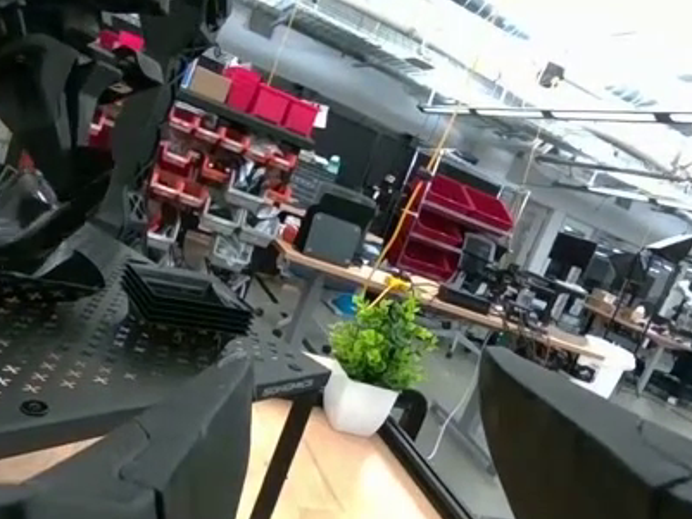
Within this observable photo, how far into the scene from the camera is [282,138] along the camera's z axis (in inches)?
86.82

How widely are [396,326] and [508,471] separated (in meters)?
0.54

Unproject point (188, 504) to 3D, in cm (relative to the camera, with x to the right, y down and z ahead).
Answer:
(-1.9, 3.0, 6.5)

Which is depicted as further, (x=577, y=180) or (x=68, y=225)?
(x=577, y=180)

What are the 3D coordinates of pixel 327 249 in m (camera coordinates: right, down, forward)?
(-0.086, -0.042, 2.365)

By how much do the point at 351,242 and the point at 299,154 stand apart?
1.421 feet

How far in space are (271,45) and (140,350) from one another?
4.58 m

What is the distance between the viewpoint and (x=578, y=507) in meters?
0.07

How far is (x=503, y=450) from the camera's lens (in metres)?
0.09

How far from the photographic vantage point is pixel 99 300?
12.71 inches

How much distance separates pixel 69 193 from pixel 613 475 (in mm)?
308

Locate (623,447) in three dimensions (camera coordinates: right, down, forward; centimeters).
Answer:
(3.3, 2.2, 6.8)

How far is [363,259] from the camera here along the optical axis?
269.8 centimetres

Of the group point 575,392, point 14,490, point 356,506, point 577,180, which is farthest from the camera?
point 577,180

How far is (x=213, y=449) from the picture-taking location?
0.245 feet

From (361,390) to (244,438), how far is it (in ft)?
1.81

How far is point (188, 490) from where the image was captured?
6.5cm

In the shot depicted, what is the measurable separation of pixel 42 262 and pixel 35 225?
0.071 ft

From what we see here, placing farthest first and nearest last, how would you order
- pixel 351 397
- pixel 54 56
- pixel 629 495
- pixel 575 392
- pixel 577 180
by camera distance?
pixel 577 180 → pixel 351 397 → pixel 54 56 → pixel 575 392 → pixel 629 495

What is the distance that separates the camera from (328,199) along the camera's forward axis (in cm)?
231.5

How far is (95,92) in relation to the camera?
12.68 inches

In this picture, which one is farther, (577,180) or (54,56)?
(577,180)

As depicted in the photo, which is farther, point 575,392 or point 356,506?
point 356,506
